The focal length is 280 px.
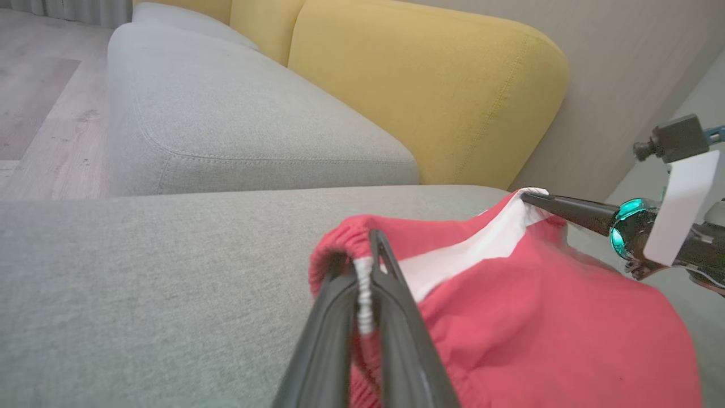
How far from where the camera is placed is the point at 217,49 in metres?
0.821

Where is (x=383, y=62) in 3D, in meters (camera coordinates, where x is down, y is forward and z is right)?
(-0.461, 0.818, 0.061)

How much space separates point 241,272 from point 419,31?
80.1cm

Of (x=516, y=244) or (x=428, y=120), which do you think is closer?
(x=516, y=244)

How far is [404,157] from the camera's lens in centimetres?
63.5

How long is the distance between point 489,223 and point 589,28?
2.611ft

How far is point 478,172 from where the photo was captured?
2.206 feet

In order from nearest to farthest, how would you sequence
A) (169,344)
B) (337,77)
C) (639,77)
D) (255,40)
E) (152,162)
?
(169,344) → (152,162) → (639,77) → (337,77) → (255,40)

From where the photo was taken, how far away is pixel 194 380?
10.7cm

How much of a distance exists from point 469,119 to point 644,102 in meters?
0.412

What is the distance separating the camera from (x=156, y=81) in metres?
0.487

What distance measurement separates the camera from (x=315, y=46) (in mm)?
1125

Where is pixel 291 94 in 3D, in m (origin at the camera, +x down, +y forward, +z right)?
(-0.280, 0.631, -0.163)

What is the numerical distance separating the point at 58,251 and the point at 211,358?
0.109 meters

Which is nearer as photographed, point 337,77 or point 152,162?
point 152,162

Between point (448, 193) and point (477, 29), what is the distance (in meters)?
0.454

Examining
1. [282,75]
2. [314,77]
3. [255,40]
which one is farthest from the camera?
[255,40]

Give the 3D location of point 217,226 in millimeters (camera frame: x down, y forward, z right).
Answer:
(7, 194, -102)

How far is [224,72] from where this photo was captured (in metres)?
0.611

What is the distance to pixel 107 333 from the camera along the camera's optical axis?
11.2 cm

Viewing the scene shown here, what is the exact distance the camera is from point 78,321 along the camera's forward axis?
0.112 m

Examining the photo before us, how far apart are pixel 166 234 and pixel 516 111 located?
68.2cm

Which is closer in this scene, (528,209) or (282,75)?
(528,209)
